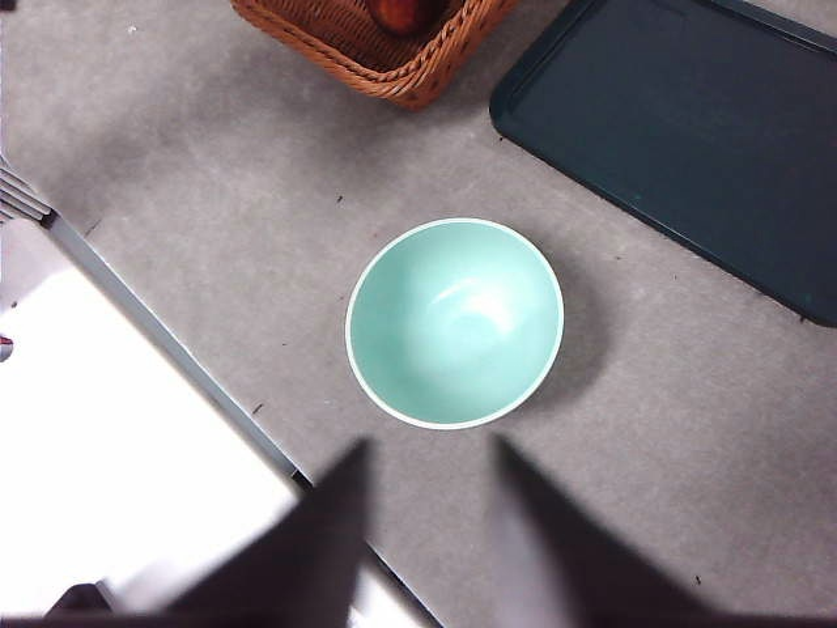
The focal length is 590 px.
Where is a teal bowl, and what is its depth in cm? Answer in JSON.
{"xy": [454, 319], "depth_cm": 37.5}
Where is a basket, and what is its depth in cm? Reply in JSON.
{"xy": [406, 71], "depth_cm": 37.0}
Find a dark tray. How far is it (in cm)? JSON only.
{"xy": [689, 110], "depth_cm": 37.7}
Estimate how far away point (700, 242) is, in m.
0.348
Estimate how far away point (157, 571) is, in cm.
36.8
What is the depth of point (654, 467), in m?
0.319
